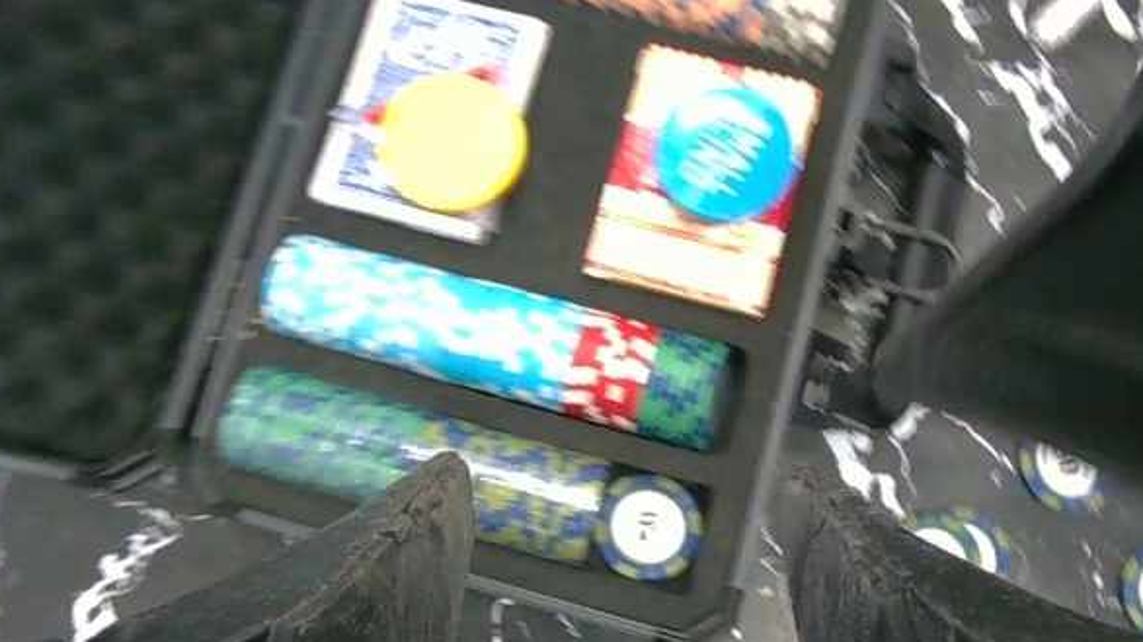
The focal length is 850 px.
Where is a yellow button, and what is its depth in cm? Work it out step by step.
Position in the image: (453, 125)
Opposite edges: (381, 143), (527, 143)
Span in pixels = 527 - 381 = 146 px
Real span ≈ 5.2 cm
Distance from the camera = focal length × real span / span in pixels = 850 × 5.2 / 146 = 30.3 cm
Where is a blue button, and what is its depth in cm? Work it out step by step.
Position in the image: (728, 166)
Opposite edges: (659, 169), (793, 142)
Span in pixels = √((793 - 659)² + (169 - 142)²) = 137 px
Real span ≈ 4.8 cm
Distance from the camera = focal length × real span / span in pixels = 850 × 4.8 / 137 = 29.8 cm
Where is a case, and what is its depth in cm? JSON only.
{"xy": [75, 43], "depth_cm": 30.0}
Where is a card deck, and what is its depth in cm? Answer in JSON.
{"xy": [430, 34], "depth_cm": 32.1}
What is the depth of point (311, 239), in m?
0.310
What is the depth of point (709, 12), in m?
0.318
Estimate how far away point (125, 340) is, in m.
0.312
